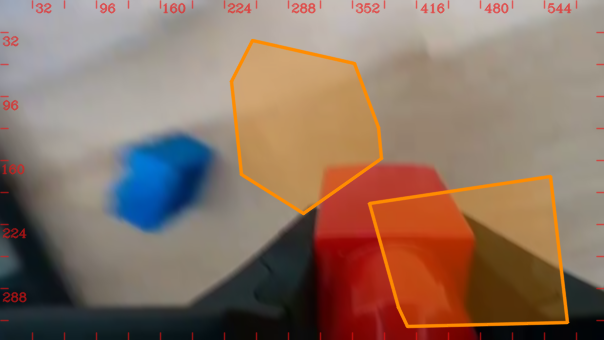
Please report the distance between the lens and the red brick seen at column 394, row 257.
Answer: 7.1 centimetres.
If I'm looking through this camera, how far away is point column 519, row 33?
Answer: 14.0 centimetres.
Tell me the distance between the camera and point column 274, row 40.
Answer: 16.6 centimetres.
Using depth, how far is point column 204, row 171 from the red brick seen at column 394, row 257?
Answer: 13.2 centimetres.
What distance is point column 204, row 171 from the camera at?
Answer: 18.8 centimetres.
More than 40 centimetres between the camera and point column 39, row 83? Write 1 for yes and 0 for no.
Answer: 0
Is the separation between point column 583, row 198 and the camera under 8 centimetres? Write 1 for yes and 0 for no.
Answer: 0
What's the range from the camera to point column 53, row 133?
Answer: 20.9 centimetres.
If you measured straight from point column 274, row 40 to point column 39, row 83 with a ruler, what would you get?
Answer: 12.1 centimetres.
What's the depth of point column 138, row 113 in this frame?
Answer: 19.3 centimetres.
